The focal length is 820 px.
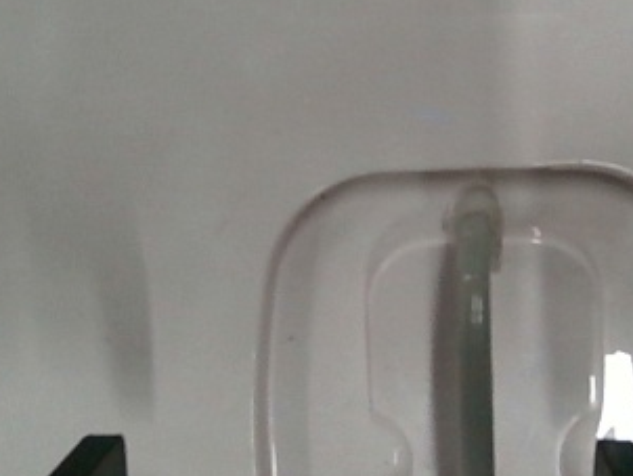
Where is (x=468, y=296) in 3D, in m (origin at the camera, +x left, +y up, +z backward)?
(-0.030, -0.012, -0.160)

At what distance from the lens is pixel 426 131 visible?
15.6 cm

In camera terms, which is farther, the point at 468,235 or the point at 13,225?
the point at 13,225

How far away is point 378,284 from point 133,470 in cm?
6.8

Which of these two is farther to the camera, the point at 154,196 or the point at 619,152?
the point at 154,196

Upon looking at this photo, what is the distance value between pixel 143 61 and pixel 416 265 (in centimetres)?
6.8

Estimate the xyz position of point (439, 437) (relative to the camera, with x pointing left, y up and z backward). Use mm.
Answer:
(-25, -40, -167)

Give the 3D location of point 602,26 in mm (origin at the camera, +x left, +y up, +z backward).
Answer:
(-54, 40, -145)

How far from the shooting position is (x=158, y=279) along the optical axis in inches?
6.82

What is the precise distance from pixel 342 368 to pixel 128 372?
4.6 centimetres

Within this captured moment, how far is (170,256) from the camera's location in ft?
0.563

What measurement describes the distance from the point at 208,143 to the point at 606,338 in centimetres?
8.8

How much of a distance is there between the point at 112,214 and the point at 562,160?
0.092 metres

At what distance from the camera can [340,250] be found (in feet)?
0.537

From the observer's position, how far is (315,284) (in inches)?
6.54

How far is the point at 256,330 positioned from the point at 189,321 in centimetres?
1.4

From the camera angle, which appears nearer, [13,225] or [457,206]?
[457,206]

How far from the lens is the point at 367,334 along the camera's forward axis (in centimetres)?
16.6

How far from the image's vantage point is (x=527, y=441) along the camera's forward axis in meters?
0.163

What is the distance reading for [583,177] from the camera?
15.2 cm

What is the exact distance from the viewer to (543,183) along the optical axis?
0.503ft
